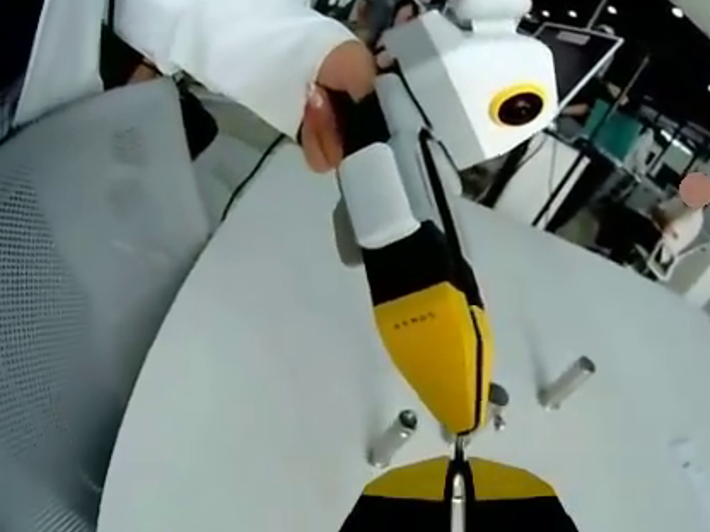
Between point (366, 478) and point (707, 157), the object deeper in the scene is point (707, 157).
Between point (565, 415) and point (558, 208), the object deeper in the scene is point (558, 208).
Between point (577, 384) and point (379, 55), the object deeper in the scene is point (577, 384).
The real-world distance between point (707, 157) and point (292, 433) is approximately 621.2 cm.
